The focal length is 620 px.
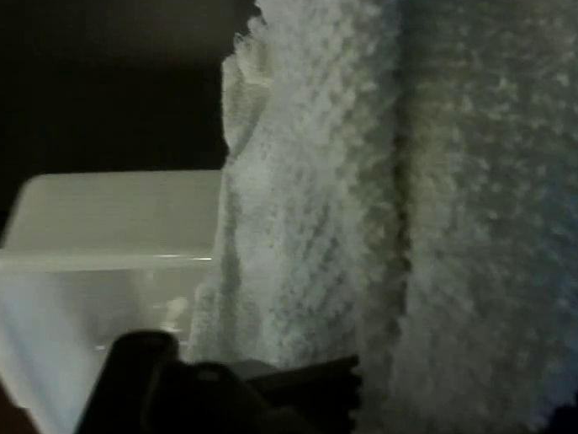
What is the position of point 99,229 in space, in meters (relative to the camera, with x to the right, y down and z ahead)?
(-0.113, 0.008, 0.363)

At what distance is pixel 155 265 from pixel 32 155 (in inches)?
4.97

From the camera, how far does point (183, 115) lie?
1.259 ft

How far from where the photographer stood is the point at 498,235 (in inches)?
4.08

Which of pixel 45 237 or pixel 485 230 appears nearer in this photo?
pixel 485 230

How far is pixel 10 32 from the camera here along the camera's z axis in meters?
0.33

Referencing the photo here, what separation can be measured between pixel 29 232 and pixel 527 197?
32.6 cm

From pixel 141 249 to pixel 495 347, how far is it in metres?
0.27

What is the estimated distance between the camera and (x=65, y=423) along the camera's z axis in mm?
509

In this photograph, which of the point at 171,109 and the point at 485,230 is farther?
the point at 171,109

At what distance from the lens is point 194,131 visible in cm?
39.4

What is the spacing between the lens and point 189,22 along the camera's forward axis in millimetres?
336

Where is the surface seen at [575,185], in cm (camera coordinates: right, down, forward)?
(4.7, -0.5, 10.3)

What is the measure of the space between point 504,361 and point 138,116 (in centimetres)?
31.6

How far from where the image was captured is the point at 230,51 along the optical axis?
0.35m

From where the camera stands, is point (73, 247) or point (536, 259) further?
point (73, 247)

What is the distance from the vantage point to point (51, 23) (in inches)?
12.89

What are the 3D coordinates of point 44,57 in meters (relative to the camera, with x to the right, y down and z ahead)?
(-0.137, -0.089, 0.343)

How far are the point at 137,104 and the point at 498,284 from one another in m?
0.31

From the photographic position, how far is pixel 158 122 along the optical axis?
38.7 cm

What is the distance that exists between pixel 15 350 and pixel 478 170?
0.39 m
